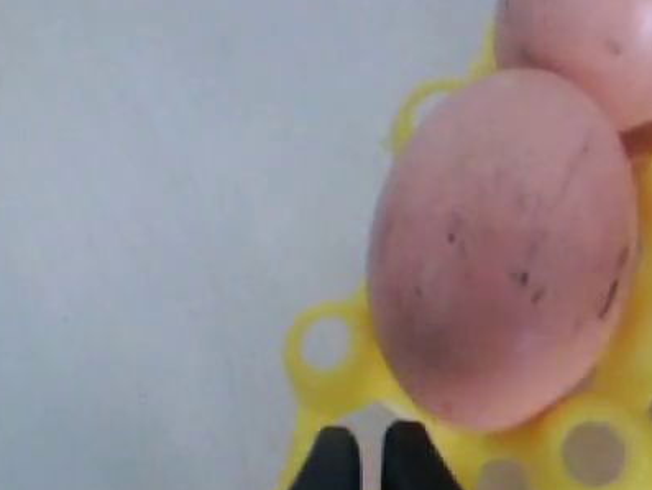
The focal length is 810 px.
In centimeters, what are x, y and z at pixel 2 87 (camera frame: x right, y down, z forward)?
(-10.4, -5.0, 27.0)

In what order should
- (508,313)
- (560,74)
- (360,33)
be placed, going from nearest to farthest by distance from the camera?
(508,313) → (560,74) → (360,33)

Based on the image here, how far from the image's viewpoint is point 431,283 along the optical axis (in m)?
0.12

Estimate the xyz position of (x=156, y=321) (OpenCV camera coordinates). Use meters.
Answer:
(-0.044, 0.020, 0.214)

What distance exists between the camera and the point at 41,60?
270 mm

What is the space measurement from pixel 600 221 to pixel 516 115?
0.02 metres

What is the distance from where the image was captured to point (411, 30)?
228mm

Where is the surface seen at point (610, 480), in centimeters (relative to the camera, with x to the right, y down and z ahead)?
(4.3, 3.5, 11.9)

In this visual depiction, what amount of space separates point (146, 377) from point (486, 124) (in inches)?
4.77

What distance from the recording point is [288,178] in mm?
220

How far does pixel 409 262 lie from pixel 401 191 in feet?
0.04

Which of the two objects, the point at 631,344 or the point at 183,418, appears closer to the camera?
the point at 631,344

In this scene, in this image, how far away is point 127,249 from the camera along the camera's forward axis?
0.23m

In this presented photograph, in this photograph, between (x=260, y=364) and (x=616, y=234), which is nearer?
(x=616, y=234)

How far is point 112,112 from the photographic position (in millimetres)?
250

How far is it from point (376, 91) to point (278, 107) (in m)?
0.03

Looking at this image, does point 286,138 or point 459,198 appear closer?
point 459,198

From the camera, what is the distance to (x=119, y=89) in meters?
0.25

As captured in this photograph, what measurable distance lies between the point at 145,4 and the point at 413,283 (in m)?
0.18

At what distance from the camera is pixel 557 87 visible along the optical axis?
126mm

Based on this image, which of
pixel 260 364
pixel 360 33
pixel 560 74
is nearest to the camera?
pixel 560 74

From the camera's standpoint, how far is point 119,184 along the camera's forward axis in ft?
0.78

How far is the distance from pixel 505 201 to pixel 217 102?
140mm
